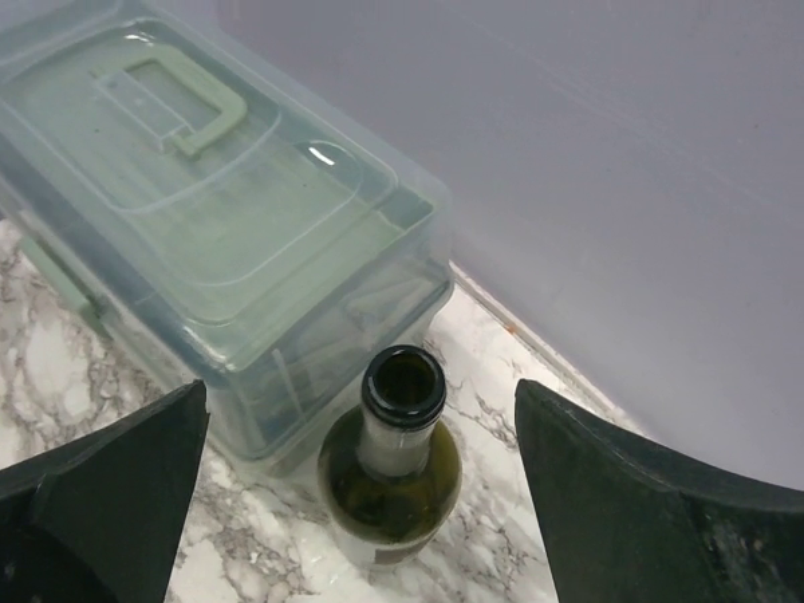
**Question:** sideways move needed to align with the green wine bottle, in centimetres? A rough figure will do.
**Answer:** 1 right

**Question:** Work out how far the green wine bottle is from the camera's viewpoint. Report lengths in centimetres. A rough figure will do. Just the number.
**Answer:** 20

